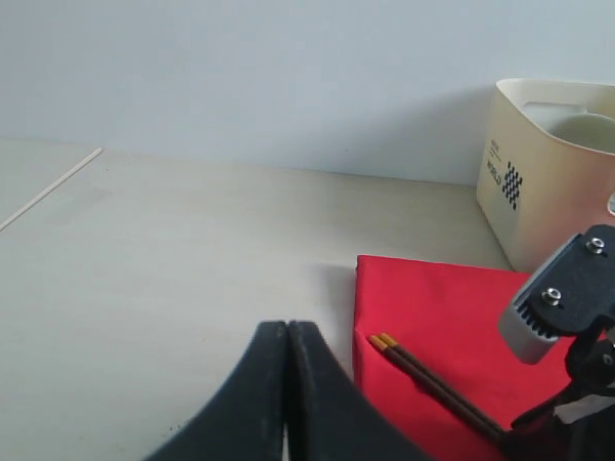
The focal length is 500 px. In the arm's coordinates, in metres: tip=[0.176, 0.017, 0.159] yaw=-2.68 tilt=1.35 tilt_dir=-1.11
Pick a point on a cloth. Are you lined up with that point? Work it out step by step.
Cloth: pixel (441, 306)
Going straight down, the gripper lands: below the image
Error right in the image: about 0.131 m
Error up in the image: about 0.232 m
Image right, in the arm's axes = (cos(yaw), sin(yaw)) = (cos(-2.68), sin(-2.68)) = (-0.895, -0.445)
Image up, in the arm's axes = (-sin(yaw), cos(yaw)) = (0.445, -0.895)
Move = error right * image right + error up * image up = 0.131 * (-0.895, -0.445) + 0.232 * (0.445, -0.895) = (-0.014, -0.266) m
New position = tip + move = (0.176, 0.017) + (-0.014, -0.266) = (0.162, -0.249) m
Distance to move = sqrt((-0.014)^2 + (-0.266)^2) = 0.266 m
Lined up (within 0.02 m)? 0.266 >= 0.02, so no
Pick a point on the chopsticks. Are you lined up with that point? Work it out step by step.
Chopsticks: pixel (432, 384)
Going straight down, the gripper lands: below the image
Error right in the image: about 0.103 m
Error up in the image: about 0.149 m
Image right, in the arm's axes = (cos(yaw), sin(yaw)) = (cos(-2.68), sin(-2.68)) = (-0.895, -0.445)
Image up, in the arm's axes = (-sin(yaw), cos(yaw)) = (0.445, -0.895)
Move = error right * image right + error up * image up = 0.103 * (-0.895, -0.445) + 0.149 * (0.445, -0.895) = (-0.026, -0.179) m
New position = tip + move = (0.176, 0.017) + (-0.026, -0.179) = (0.150, -0.162) m
Distance to move = sqrt((-0.026)^2 + (-0.179)^2) = 0.181 m
Lined up (within 0.02 m)? 0.181 >= 0.02, so no
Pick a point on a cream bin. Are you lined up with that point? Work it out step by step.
Cream bin: pixel (544, 195)
Going straight down, the gripper lands: below the image
Error right in the image: about 0.223 m
Error up in the image: about 0.298 m
Image right, in the arm's axes = (cos(yaw), sin(yaw)) = (cos(-2.68), sin(-2.68)) = (-0.895, -0.445)
Image up, in the arm's axes = (-sin(yaw), cos(yaw)) = (0.445, -0.895)
Move = error right * image right + error up * image up = 0.223 * (-0.895, -0.445) + 0.298 * (0.445, -0.895) = (-0.067, -0.366) m
New position = tip + move = (0.176, 0.017) + (-0.067, -0.366) = (0.109, -0.349) m
Distance to move = sqrt((-0.067)^2 + (-0.366)^2) = 0.372 m
Lined up (within 0.02 m)? 0.372 >= 0.02, so no
